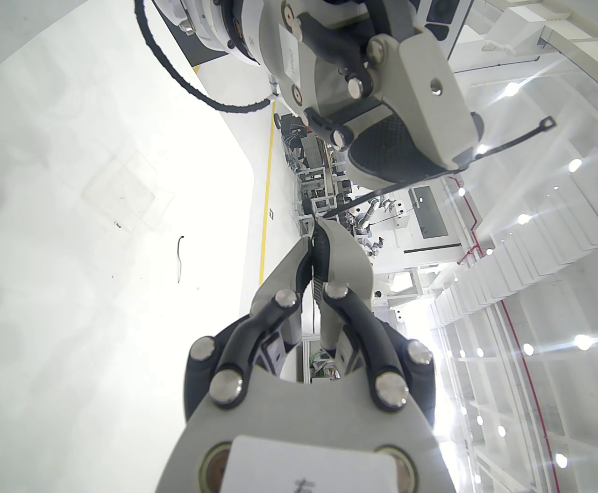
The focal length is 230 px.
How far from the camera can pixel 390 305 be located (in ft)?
19.484

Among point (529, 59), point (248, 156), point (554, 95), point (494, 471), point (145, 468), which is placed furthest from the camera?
point (494, 471)

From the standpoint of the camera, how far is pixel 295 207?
14.194ft

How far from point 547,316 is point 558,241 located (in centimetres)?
159.1

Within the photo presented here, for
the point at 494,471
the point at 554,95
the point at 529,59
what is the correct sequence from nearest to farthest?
the point at 554,95 → the point at 529,59 → the point at 494,471

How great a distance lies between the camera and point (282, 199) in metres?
3.693

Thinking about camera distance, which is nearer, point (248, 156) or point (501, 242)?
point (248, 156)

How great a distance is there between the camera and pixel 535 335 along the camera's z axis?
160.69 inches

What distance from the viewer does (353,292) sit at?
0.094 meters

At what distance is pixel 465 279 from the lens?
17.437 feet

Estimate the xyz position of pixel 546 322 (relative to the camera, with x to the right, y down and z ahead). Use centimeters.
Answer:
(432.0, 157.6, 385.9)

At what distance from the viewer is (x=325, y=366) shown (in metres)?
2.919

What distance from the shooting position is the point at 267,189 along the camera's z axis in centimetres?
307.1

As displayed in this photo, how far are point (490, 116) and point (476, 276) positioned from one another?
3.603 meters

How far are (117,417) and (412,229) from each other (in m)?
6.588

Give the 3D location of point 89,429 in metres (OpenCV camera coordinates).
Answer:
(-0.271, 0.239, 0.238)

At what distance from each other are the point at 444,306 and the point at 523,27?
596.7cm

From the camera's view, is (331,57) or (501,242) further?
(501,242)

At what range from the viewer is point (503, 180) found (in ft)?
15.113

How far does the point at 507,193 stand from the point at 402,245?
244.5 centimetres

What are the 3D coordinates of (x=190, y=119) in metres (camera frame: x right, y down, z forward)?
(-0.287, -0.287, 0.534)

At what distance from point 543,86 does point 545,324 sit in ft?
14.324

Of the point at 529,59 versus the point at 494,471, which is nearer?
the point at 529,59
